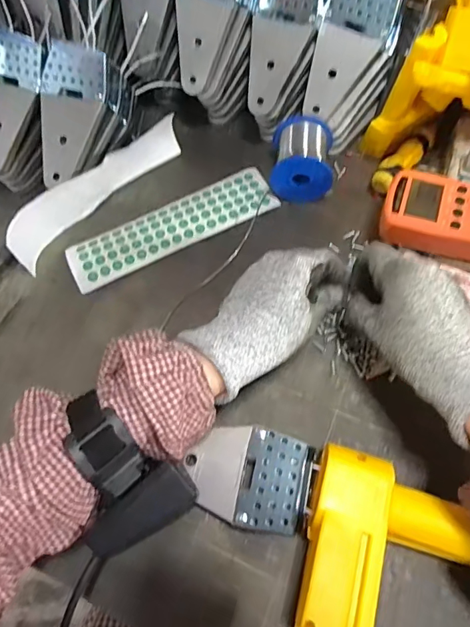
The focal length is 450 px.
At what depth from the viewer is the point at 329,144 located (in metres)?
0.47

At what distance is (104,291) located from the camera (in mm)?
440

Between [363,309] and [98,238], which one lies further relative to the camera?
[98,238]

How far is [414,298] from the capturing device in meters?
0.31

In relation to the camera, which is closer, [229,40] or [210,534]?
[210,534]

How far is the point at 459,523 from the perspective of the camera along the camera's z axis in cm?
31.2

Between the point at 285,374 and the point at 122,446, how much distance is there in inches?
6.39

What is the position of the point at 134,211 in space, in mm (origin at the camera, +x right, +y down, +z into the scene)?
(-113, -115, 495)

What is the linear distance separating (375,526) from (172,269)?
0.28 meters

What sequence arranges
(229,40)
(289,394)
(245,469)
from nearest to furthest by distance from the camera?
(245,469), (289,394), (229,40)

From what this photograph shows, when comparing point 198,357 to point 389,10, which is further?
point 389,10

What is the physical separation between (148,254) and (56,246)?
0.10 meters

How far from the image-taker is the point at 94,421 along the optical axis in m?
0.29

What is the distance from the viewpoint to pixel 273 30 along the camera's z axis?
16.86 inches

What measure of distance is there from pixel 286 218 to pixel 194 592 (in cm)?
33.7

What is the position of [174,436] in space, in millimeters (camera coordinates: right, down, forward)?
(-39, 79, 297)

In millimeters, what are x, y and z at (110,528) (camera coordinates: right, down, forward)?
(-78, 135, 295)

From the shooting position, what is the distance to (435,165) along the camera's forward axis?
48.6 centimetres

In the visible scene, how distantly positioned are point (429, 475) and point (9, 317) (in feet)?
1.31

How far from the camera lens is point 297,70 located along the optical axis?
44.3 centimetres

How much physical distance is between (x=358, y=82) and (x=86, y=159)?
286 mm

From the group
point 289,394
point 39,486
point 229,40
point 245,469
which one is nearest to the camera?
point 39,486

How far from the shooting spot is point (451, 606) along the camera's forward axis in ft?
1.07
